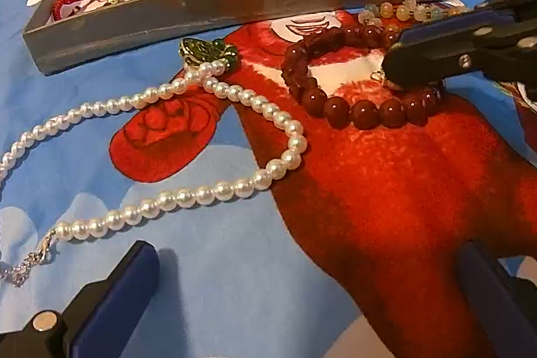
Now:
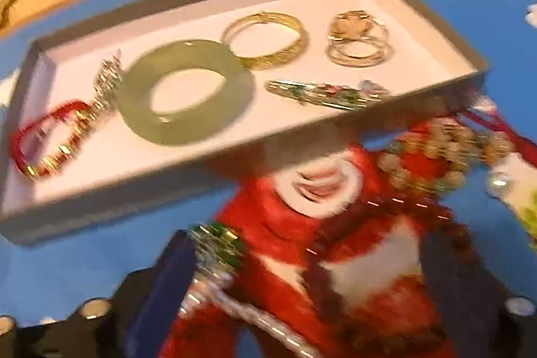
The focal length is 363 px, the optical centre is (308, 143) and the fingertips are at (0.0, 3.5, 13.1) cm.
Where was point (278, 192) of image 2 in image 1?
[272, 29]
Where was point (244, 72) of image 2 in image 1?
out of view
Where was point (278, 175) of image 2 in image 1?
[274, 20]
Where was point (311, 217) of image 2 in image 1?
[297, 42]
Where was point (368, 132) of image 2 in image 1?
[351, 1]
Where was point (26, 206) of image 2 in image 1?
[66, 22]
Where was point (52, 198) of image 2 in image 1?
[91, 12]
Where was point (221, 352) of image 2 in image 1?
[203, 125]
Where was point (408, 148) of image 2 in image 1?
[383, 11]
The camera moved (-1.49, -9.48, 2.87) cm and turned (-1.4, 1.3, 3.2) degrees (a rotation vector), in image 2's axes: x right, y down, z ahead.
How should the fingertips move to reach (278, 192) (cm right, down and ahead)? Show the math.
In image 1: (272, 29)
Lens distortion: small
With the camera's turn undone = (272, 29) rotated by (1.4, -1.3, -3.2) degrees = (257, 21)
Parallax in y = 21 - 192 = -171 px
Pixels from centre = 21 - 143 = -122 px
Depth = (focal length × move down - pixels from centre × move ahead) / parallax = (363 × (-9.48) - (-122) × 2.87) / (-171) = (-3441.24 - (-350.14)) / (-171) = -3091.1 / (-171) = 18.1 cm
Right of the camera = (x - centre x) × depth / focal length = (278 - 308) × 18.1 / 363 = -1.5 cm
Down from the camera = (y - centre y) × depth / focal length = (192 - 143) × 18.1 / 363 = 2.4 cm
From the fingertips = (right, down, depth) - fingertips = (-1.5, 2.4, 18.1) - (0.0, 3.5, 13.1) = (-1.5, -1.1, 5.0) cm
Between the fingers? no
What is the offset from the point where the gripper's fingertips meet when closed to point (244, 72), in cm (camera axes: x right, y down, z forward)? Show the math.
In image 1: out of view, so can't triangulate
Depth by eye ≈ 21.2 cm
Right of the camera ≈ -3.8 cm
Down from the camera ≈ -4.3 cm
From the fingertips = (right, down, depth) - fingertips = (-3.8, -4.3, 21.2) - (0.0, 3.5, 13.1) = (-3.8, -7.8, 8.1) cm
Between the fingers? no
